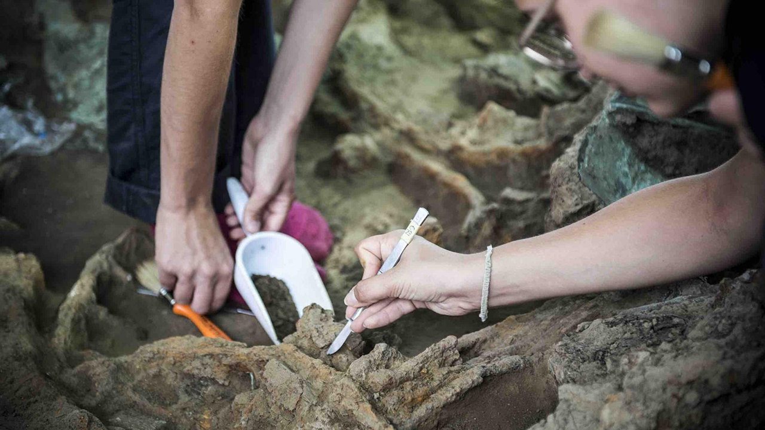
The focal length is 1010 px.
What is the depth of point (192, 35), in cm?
81.5
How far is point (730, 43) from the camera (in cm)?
60.2
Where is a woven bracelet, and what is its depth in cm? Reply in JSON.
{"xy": [486, 285], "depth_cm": 78.7}
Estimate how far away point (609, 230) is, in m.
0.773
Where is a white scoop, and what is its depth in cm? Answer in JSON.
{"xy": [274, 264], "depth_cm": 98.2}
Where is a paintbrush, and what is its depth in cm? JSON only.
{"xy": [651, 49], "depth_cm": 59.9}
